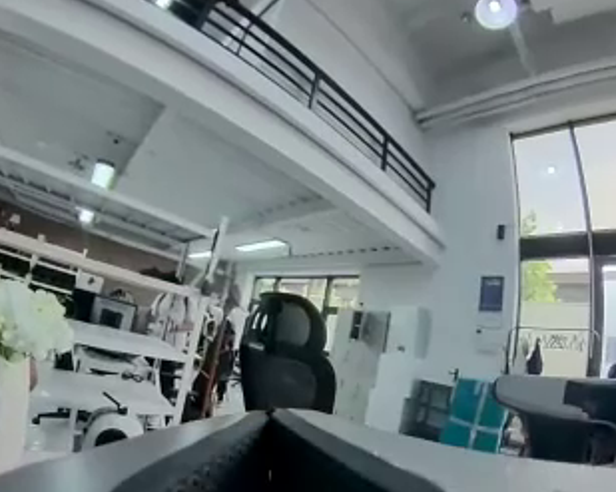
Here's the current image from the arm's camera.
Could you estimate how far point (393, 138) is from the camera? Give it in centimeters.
394
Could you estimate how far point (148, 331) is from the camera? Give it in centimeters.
234
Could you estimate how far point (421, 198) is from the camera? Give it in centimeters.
442
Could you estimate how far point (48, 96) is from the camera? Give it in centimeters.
212
